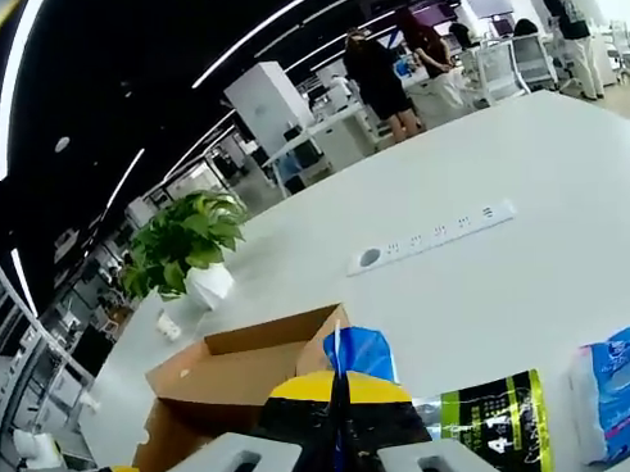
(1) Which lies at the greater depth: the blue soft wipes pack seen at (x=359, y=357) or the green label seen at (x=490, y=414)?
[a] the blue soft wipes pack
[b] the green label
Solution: [b] the green label
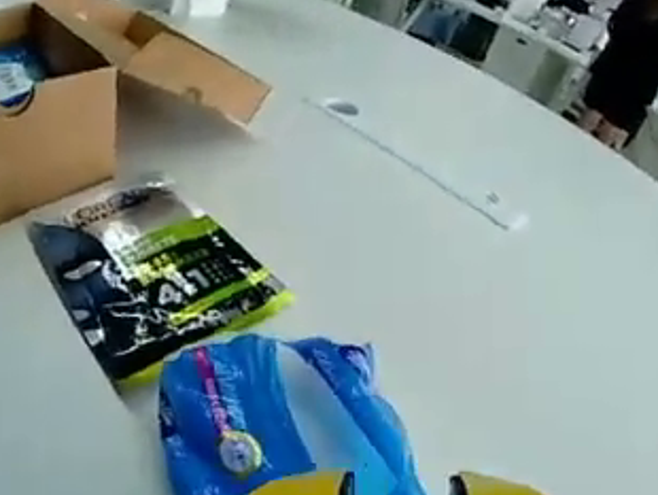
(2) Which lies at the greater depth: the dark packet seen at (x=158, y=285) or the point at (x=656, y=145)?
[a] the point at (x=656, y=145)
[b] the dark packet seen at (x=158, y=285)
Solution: [a] the point at (x=656, y=145)
